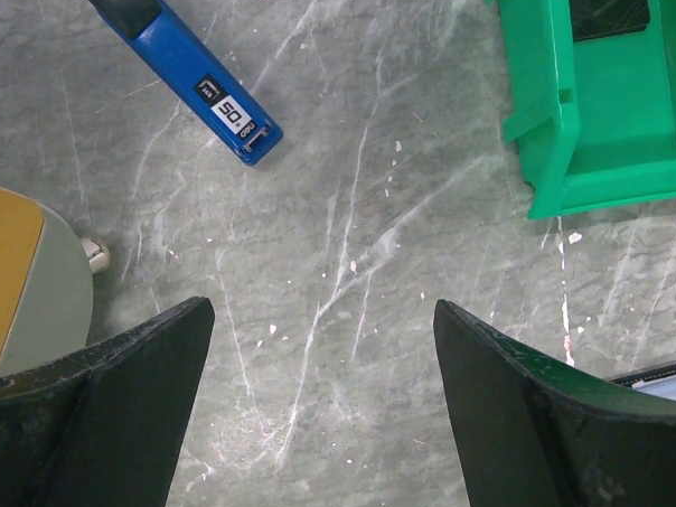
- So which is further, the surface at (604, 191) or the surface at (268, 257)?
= surface at (268, 257)
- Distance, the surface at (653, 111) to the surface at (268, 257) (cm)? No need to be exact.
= 26
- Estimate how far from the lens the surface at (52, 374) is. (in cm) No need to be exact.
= 8
